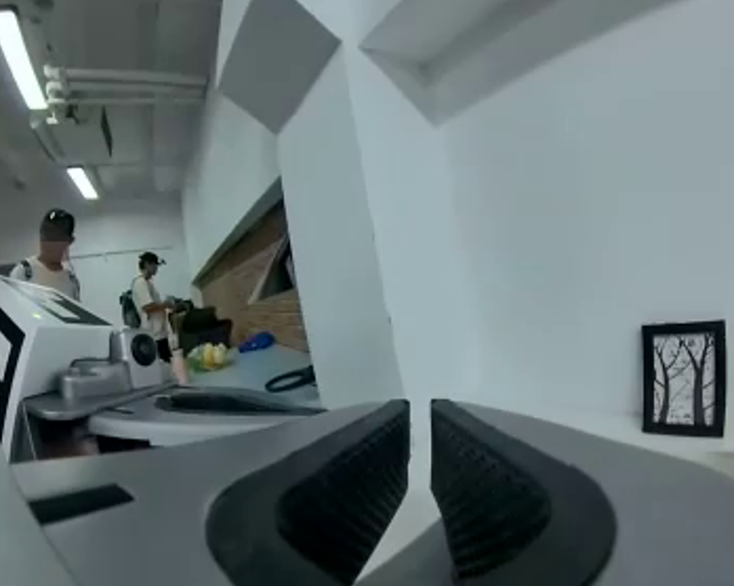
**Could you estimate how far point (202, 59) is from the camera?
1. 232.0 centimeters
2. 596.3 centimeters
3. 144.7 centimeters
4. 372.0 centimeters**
1. 232.0 centimeters

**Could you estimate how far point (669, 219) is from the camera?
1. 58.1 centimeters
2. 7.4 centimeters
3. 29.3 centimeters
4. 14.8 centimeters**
3. 29.3 centimeters

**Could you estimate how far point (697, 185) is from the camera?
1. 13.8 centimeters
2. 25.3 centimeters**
2. 25.3 centimeters

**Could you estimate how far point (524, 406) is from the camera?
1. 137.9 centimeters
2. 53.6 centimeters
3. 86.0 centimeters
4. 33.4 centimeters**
2. 53.6 centimeters

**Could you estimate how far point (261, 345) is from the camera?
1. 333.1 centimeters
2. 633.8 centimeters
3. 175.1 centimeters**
3. 175.1 centimeters

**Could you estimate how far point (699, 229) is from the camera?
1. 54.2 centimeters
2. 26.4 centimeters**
2. 26.4 centimeters

